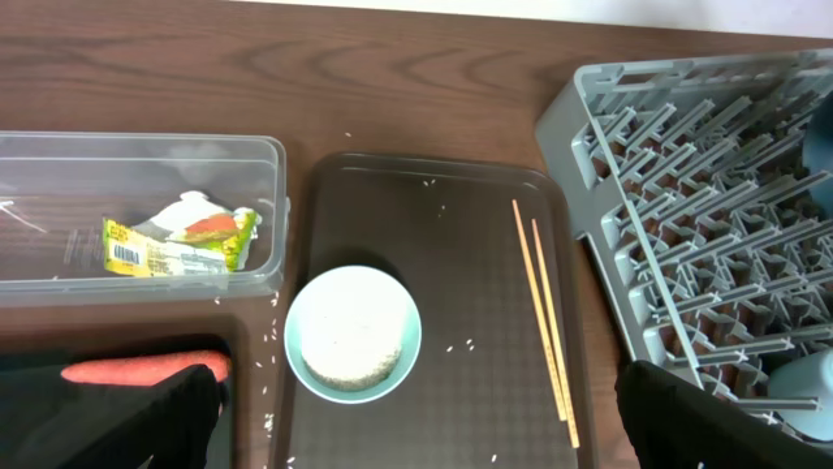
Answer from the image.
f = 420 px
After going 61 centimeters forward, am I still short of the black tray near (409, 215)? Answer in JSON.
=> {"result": false}
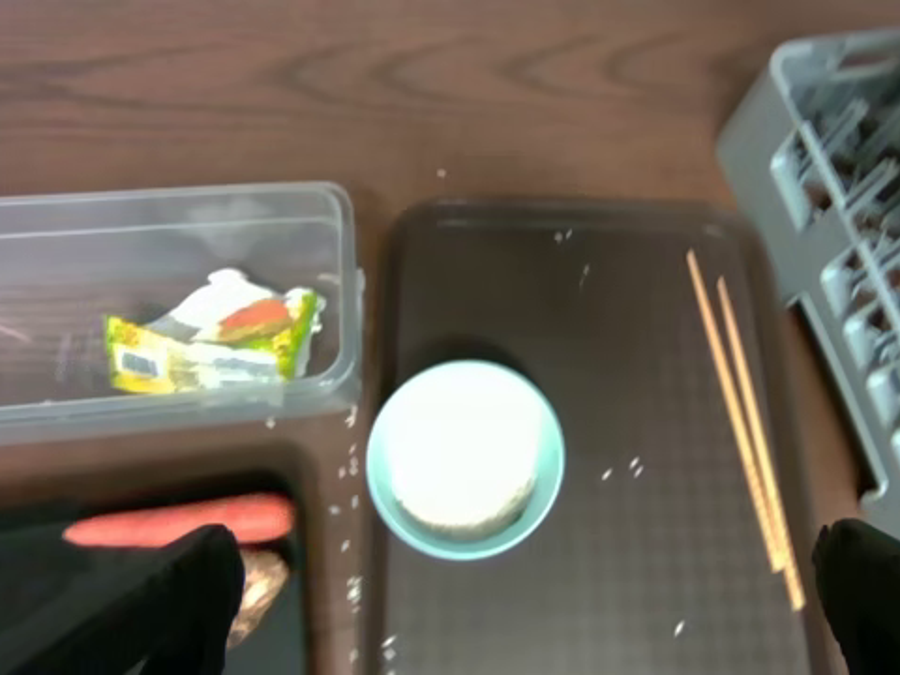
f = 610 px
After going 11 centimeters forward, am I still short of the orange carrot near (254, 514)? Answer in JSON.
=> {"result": true}
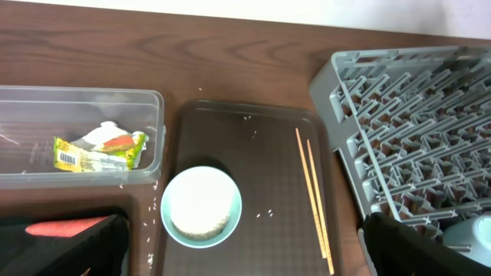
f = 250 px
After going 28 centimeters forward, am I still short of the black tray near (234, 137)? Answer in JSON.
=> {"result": true}
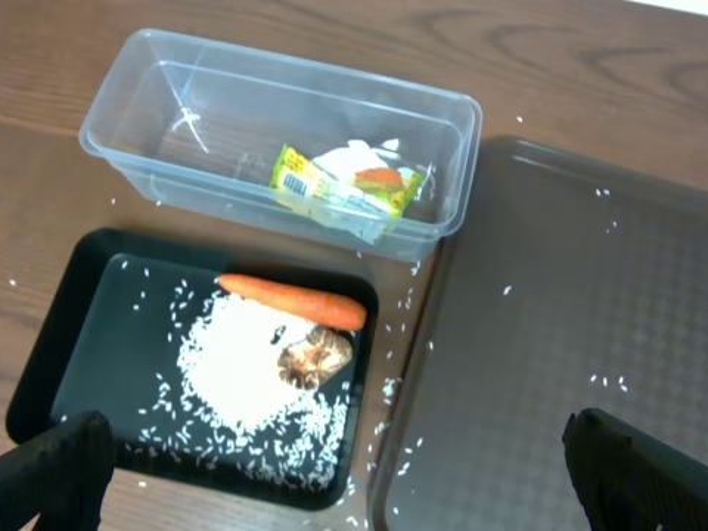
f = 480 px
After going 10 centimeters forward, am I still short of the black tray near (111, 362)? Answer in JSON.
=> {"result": true}
